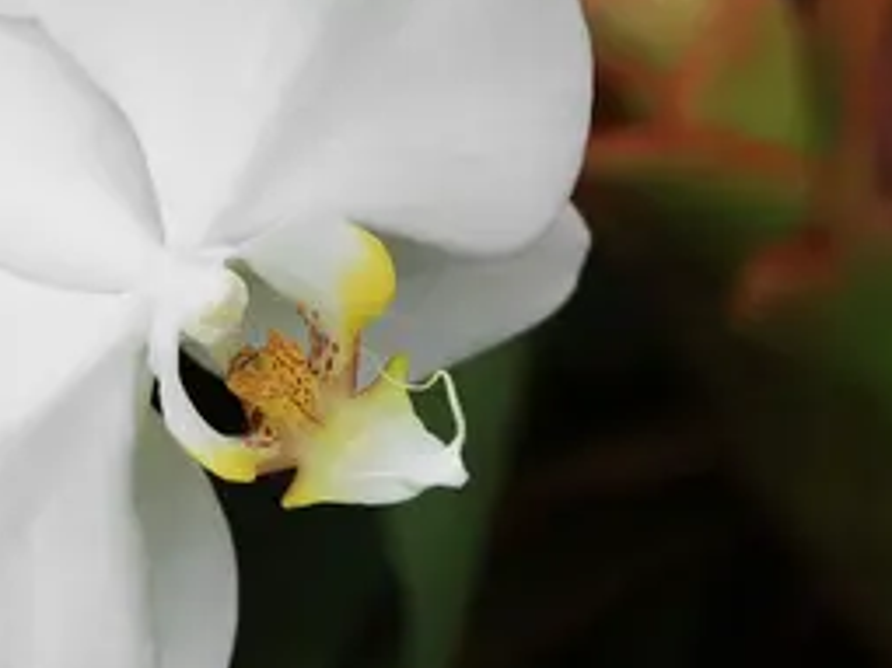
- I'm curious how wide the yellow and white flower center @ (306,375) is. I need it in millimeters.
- Close to 25 mm.
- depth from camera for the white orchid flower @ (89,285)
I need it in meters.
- It's about 0.370 m away.
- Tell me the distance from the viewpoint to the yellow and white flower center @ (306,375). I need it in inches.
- Its depth is about 14.4 in.
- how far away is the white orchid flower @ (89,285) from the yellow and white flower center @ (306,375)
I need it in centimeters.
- Around 2.4 cm.
